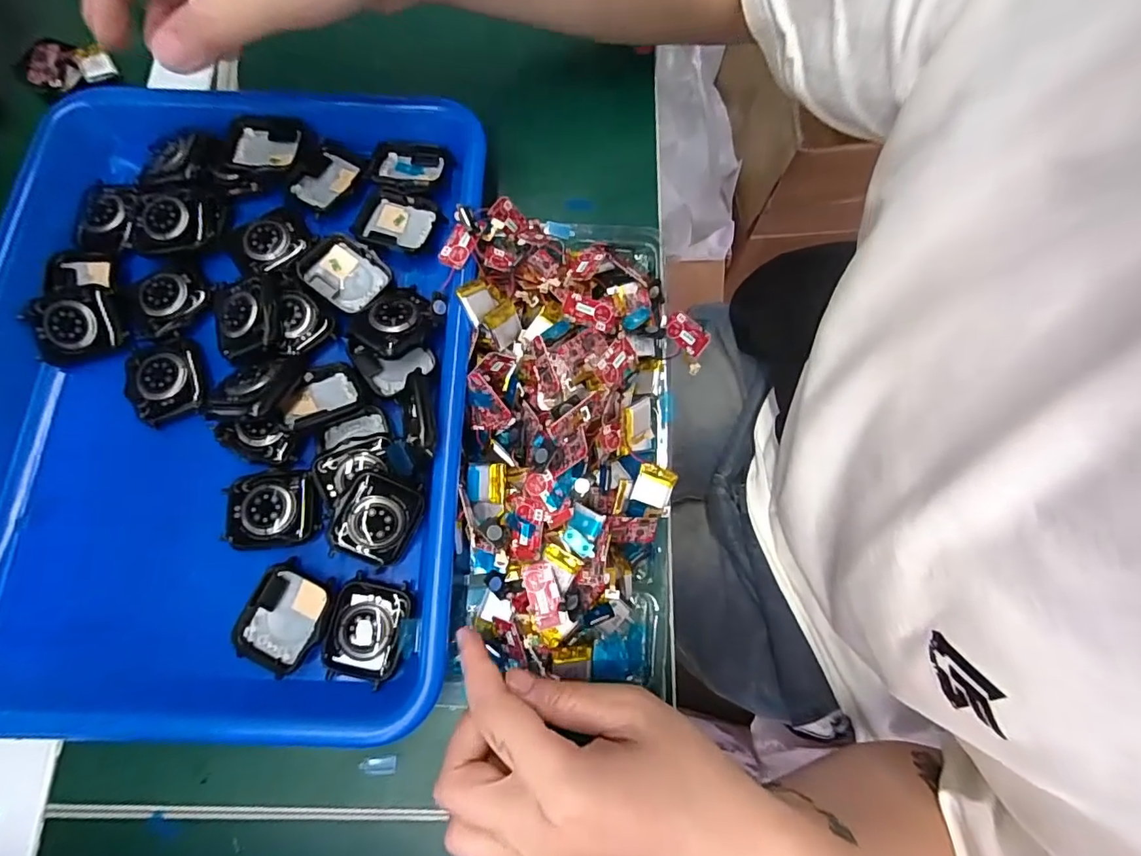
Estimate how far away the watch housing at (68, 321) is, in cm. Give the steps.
Opposite edges: (33, 337), (121, 314)
True span ~ 4.7 cm
Span in pixels = sqrt((121 - 33)**2 + (337 - 314)**2) = 91 px
Focal length ~ 520 px
Depth = focal length * true span / span in pixels = 520 * 4.7 / 91 = 26.9 cm
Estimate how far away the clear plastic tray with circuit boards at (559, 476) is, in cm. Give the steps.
Opposite edges: (568, 223), (525, 667)
True span ~ 22.6 cm
Span in pixels = sqrt((568 - 525)**2 + (667 - 223)**2) = 446 px
Depth = focal length * true span / span in pixels = 520 * 22.6 / 446 = 26.3 cm
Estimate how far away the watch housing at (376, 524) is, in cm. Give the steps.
Opposite edges: (391, 478), (357, 556)
True span ~ 4.0 cm
Span in pixels = sqrt((391 - 357)**2 + (556 - 478)**2) = 85 px
Depth = focal length * true span / span in pixels = 520 * 4.0 / 85 = 24.5 cm
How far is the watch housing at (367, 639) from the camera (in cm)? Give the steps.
Opposite edges: (381, 582), (353, 677)
True span ~ 4.5 cm
Span in pixels = sqrt((381 - 353)**2 + (677 - 582)**2) = 99 px
Depth = focal length * true span / span in pixels = 520 * 4.5 / 99 = 23.6 cm
